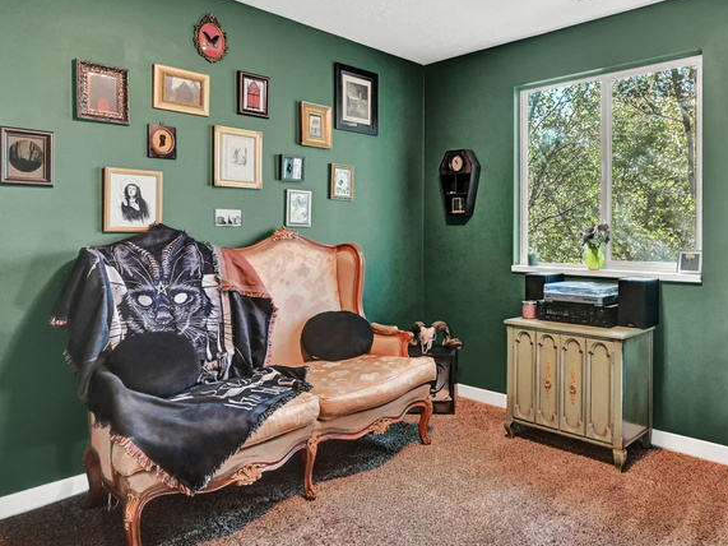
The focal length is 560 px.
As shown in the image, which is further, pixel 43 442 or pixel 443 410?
pixel 443 410

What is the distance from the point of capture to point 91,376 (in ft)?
8.37

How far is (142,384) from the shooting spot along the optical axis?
2.61 meters

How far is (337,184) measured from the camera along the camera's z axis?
3962mm

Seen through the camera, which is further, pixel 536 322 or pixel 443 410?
pixel 443 410

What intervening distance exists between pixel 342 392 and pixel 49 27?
86.6 inches

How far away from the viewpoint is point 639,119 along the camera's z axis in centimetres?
320

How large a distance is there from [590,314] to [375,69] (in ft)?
7.88

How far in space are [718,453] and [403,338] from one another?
1896 millimetres

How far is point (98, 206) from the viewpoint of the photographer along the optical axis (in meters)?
3.07

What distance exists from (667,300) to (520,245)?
1.16m

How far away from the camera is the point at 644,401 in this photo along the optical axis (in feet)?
9.79

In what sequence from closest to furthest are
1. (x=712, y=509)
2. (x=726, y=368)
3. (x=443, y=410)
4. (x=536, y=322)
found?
(x=712, y=509) < (x=726, y=368) < (x=536, y=322) < (x=443, y=410)

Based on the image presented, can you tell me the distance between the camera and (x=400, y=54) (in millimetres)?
4226

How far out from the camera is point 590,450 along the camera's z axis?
308 centimetres

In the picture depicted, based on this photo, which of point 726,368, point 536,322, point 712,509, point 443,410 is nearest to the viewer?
point 712,509

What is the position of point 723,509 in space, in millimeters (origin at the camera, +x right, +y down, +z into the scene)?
(1639, 1081, 2327)

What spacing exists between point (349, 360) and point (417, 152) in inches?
75.7

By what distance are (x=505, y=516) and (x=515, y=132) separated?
2546 millimetres

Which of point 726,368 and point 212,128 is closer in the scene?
point 726,368

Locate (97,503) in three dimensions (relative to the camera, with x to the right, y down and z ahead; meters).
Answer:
(-1.18, 1.05, 2.91)

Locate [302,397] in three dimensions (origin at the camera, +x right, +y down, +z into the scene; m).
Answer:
(-0.25, 0.58, 2.76)

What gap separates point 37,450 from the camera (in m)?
2.96
